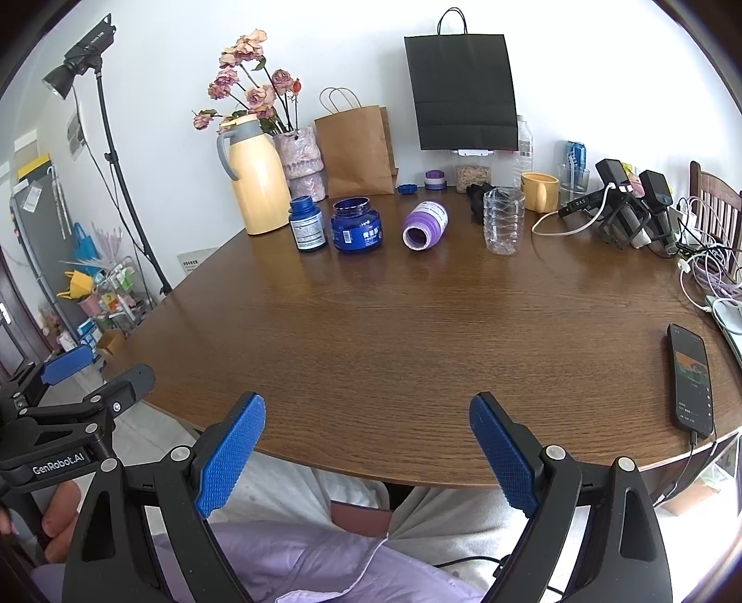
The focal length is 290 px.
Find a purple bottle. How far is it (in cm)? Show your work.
Position in the image: (423, 227)
Edges: (411, 212), (438, 240)
Size in the image = √((438 − 411)² + (240 − 212)²) = 39 px
Actual size ≈ 6.0 cm
Depth = focal length × actual size ÷ size in the image = 290 × 6.0 ÷ 39 = 44.6 cm
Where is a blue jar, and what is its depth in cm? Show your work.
Position in the image: (356, 222)
Edges: (331, 227), (380, 221)
Size in the image = √((380 − 331)² + (227 − 221)²) = 49 px
Actual size ≈ 8.1 cm
Depth = focal length × actual size ÷ size in the image = 290 × 8.1 ÷ 49 = 47.9 cm
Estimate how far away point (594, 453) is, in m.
0.154
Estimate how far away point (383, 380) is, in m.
0.262
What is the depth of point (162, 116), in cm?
75.4
